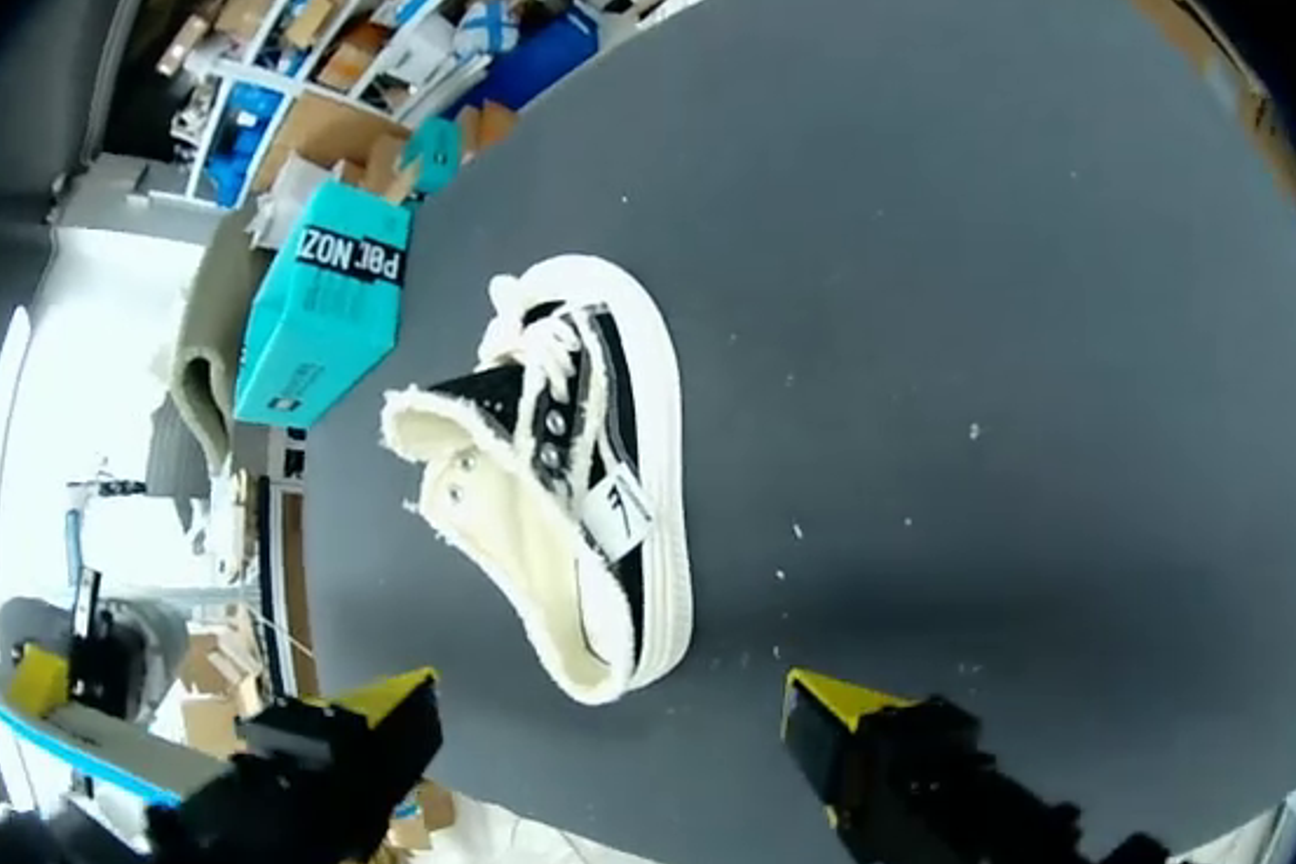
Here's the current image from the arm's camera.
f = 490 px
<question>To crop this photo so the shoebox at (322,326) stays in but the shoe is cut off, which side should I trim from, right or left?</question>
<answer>right</answer>
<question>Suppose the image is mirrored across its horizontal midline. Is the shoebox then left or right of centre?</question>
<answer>left</answer>
